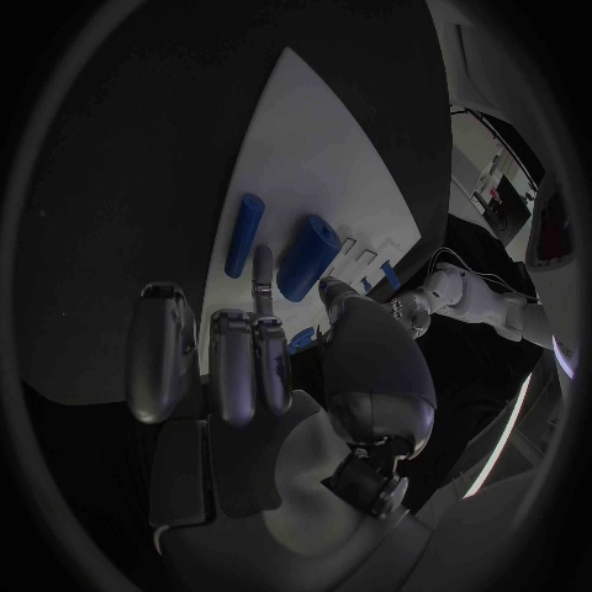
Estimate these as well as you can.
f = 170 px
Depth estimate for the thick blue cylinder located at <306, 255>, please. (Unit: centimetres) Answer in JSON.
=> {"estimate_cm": 10.7}
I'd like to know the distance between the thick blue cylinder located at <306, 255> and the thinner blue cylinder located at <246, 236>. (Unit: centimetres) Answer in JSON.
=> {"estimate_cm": 4.0}
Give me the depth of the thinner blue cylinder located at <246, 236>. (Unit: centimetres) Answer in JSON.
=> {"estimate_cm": 8.9}
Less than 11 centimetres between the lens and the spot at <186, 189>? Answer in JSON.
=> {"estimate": true}
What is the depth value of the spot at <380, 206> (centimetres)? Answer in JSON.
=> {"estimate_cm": 13.1}
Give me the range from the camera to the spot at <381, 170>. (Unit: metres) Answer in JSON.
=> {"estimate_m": 0.102}
